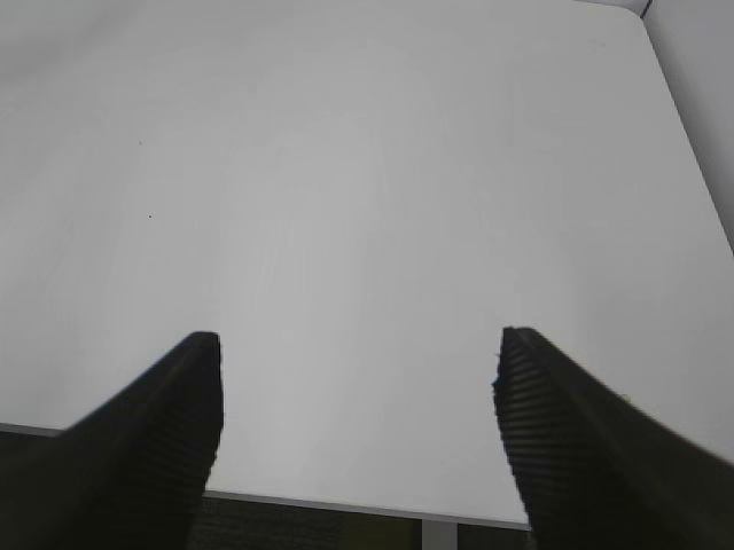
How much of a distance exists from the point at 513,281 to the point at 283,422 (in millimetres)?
198

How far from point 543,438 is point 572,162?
45.3 cm

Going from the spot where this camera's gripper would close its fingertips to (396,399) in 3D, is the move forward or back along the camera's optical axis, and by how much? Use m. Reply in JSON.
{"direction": "forward", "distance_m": 0.242}

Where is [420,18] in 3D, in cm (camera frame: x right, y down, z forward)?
(5.5, -26.0, 62.4)

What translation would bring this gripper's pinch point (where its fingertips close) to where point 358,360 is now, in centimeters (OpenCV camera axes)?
(-0.7, 4.6, 25.6)

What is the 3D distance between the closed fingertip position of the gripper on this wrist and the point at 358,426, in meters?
0.24

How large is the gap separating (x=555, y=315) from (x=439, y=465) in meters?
0.14

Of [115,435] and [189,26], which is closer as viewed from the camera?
[115,435]

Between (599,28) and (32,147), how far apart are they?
1.931ft

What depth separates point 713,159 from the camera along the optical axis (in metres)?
0.53

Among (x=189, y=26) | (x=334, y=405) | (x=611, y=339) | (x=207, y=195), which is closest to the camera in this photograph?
(x=334, y=405)

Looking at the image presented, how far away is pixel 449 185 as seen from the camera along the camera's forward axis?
18.88 inches

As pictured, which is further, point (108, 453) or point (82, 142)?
point (82, 142)

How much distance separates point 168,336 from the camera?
0.38m

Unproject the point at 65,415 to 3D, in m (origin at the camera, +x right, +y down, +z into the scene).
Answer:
(-0.182, 0.097, 0.339)

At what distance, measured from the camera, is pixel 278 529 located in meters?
1.01

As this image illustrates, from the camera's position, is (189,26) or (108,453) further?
(189,26)

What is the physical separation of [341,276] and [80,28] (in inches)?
15.35

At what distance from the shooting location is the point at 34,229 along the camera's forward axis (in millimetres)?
417

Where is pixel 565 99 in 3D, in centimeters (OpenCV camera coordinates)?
(19.4, -15.3, 56.0)

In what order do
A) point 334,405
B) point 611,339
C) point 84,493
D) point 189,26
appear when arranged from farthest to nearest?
point 189,26 → point 611,339 → point 334,405 → point 84,493

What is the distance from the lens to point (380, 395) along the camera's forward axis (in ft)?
1.19

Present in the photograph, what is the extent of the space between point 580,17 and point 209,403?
67.7 centimetres

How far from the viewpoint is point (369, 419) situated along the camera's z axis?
0.35 meters

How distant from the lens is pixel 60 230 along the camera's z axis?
41.9cm

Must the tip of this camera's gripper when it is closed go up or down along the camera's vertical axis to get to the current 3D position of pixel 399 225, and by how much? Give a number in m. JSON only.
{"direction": "up", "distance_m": 0.049}

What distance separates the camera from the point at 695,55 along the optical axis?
579 mm
